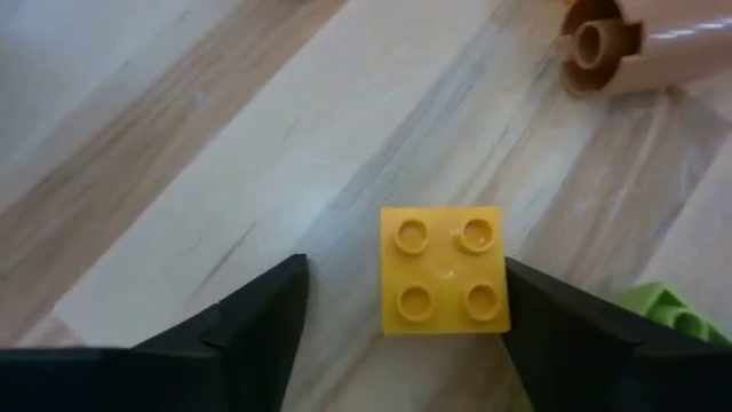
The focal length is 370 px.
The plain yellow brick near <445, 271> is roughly three centimetres across.
